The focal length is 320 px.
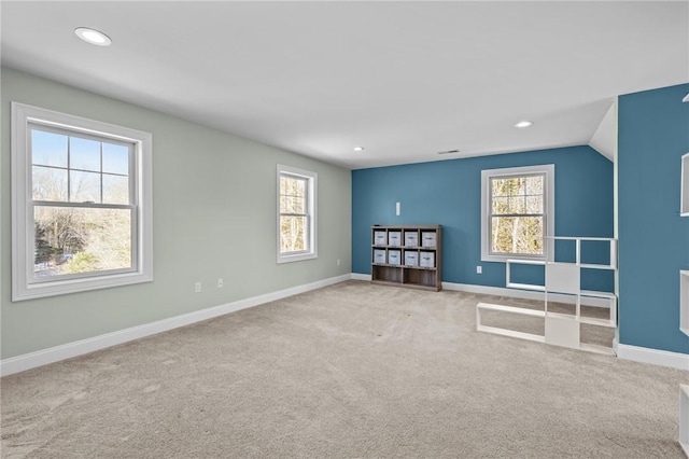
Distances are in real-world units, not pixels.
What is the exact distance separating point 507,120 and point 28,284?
4894 mm

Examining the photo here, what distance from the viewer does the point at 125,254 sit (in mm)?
3354

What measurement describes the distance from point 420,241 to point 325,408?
14.0 feet

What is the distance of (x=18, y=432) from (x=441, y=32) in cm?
343

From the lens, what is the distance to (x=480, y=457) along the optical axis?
165 cm

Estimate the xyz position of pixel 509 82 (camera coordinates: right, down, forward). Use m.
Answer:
(1.41, -1.25, 2.76)

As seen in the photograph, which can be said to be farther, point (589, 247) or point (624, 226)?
point (589, 247)

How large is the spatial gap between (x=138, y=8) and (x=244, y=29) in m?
0.57

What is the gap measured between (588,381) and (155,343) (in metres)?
3.79

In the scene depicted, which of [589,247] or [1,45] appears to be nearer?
[1,45]

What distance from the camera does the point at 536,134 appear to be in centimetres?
429

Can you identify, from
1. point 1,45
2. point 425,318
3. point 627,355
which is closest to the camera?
point 1,45

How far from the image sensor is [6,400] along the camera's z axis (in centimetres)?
215

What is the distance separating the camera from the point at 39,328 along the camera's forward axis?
2.67 metres

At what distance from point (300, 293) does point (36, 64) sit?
163 inches

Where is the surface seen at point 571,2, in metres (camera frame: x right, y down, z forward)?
(1.22, -1.22, 1.75)

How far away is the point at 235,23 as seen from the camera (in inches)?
76.3

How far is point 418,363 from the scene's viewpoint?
2756 mm

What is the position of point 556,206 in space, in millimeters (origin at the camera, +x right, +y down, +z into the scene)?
(3258, -356, 4984)

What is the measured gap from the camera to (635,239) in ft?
9.43

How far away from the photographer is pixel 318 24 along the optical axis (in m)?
1.94

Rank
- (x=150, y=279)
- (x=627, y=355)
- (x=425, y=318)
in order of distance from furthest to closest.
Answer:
(x=425, y=318) → (x=150, y=279) → (x=627, y=355)

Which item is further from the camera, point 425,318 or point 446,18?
point 425,318
